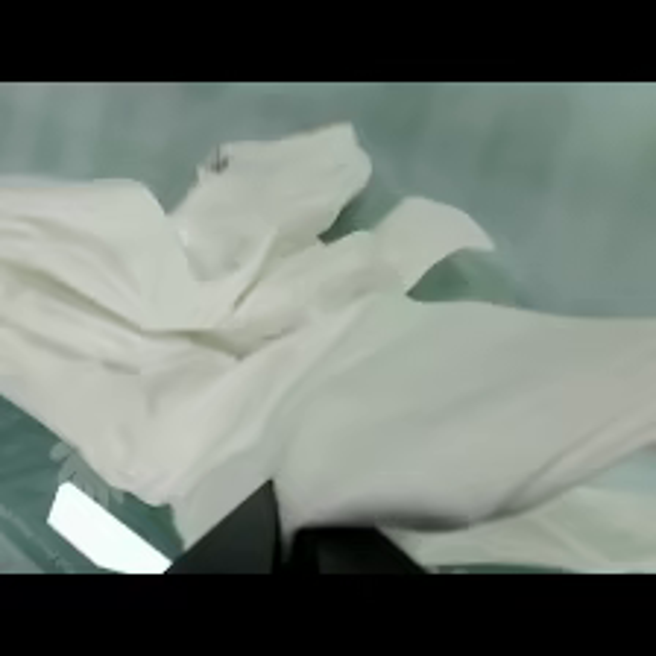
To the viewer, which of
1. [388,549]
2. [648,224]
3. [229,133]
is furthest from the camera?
[229,133]

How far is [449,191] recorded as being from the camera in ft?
1.315

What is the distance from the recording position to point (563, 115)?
364 mm

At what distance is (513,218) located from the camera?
0.378 m

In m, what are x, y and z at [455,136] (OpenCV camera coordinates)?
(0.101, -0.136, 0.398)

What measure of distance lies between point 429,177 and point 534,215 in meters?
0.069

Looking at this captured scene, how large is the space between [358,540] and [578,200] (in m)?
0.286

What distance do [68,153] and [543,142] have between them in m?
0.404

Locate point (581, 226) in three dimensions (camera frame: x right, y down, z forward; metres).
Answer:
(0.158, -0.073, 0.358)

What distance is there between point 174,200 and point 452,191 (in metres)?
0.226

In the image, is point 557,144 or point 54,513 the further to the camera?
point 54,513

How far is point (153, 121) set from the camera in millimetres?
533

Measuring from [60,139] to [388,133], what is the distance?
0.322 m

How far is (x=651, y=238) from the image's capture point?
339 mm

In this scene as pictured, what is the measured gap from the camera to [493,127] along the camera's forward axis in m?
0.386

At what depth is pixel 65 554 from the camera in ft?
1.924

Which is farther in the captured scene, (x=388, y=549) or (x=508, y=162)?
(x=508, y=162)

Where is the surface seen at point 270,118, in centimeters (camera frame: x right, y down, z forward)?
(-1.0, -17.4, 47.4)

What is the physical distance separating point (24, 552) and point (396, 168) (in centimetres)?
46.7

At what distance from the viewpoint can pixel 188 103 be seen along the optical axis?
1.693 feet

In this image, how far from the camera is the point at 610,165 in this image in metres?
0.350

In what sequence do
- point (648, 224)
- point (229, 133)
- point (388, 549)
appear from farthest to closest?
point (229, 133) > point (648, 224) > point (388, 549)

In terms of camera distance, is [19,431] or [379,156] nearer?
[379,156]
